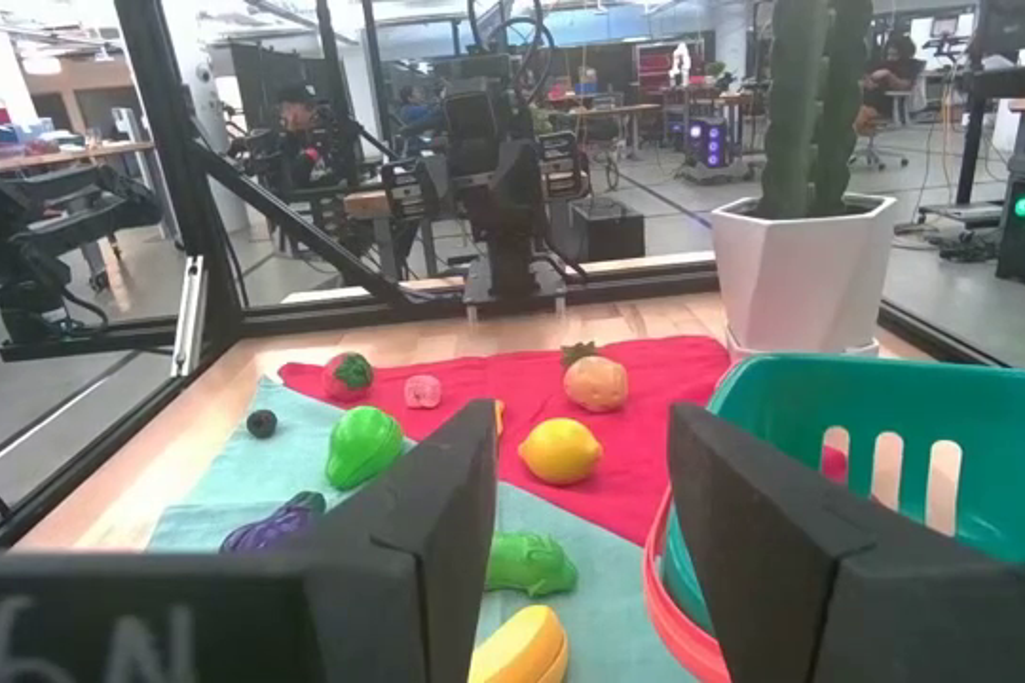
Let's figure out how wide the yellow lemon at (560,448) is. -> 4.7 cm.
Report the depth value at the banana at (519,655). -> 25.9 cm.
